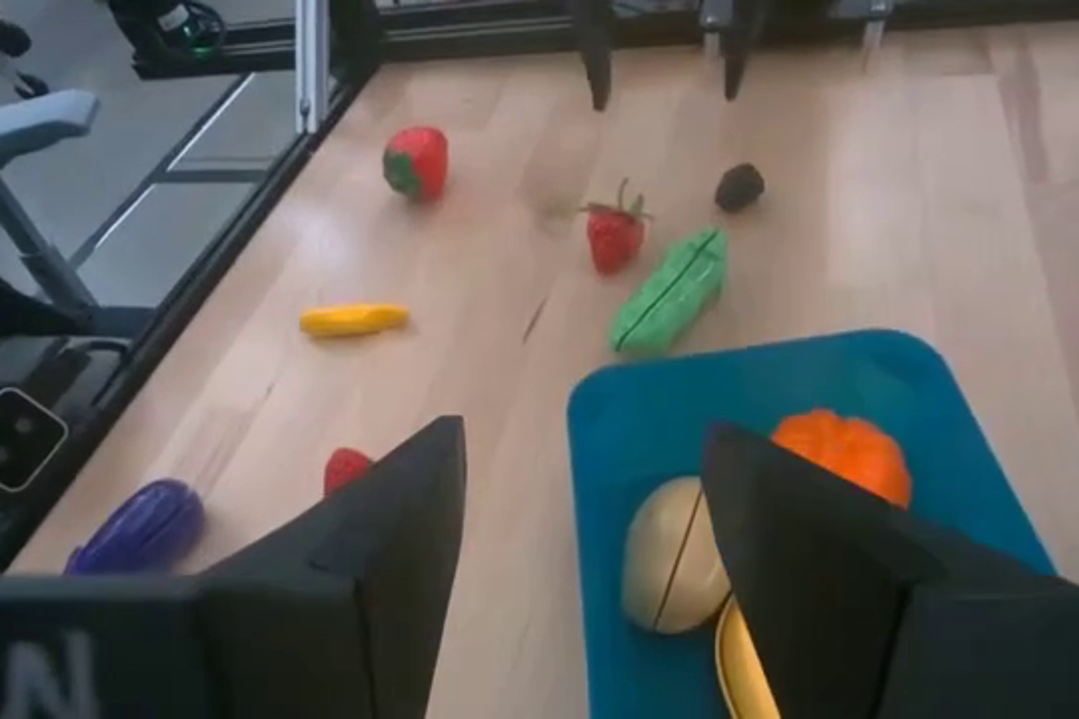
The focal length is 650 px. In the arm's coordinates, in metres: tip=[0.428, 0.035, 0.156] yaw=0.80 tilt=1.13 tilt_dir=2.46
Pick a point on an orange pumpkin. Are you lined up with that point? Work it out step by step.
Orange pumpkin: pixel (840, 442)
Where the gripper would land if lowered vertically: below the picture
Error right in the picture ≈ 0.082 m
Error up in the picture ≈ 0.076 m
Picture right, in the arm's axes = (cos(yaw), sin(yaw)) = (cos(0.80), sin(0.80)) = (0.697, 0.717)
Picture up, in the arm's axes = (-sin(yaw), cos(yaw)) = (-0.717, 0.697)
Move = error right × picture right + error up × picture up = 0.082 × (0.697, 0.717) + 0.076 × (-0.717, 0.697) = (0.003, 0.112) m
Target = tip + move = (0.428, 0.035) + (0.003, 0.112) = (0.431, 0.147) m
Length of the move = √(0.003² + 0.112²) = 0.112 m
Lined up (within 0.02 m)? 0.112 ≥ 0.02, so no
